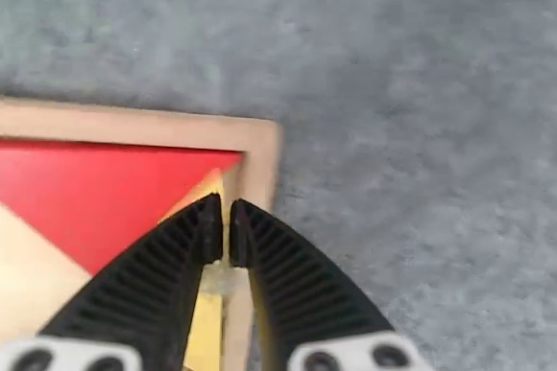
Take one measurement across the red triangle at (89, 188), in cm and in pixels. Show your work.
True size ≈ 4.6 cm
Endpoints: (85, 269), (92, 144)
Apparent size = sqrt((92 - 85)^2 + (269 - 144)^2) = 125 px
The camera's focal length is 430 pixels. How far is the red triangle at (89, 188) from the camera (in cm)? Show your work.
Distance = focal length * true size / apparent size = 430 * 4.6 / 125 = 15.8 cm
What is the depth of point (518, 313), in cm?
21.0
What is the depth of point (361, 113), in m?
0.168
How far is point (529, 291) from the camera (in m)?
0.207
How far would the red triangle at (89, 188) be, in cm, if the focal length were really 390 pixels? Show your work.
Distance = focal length * true size / apparent size = 390 * 4.6 / 125 = 14.4 cm
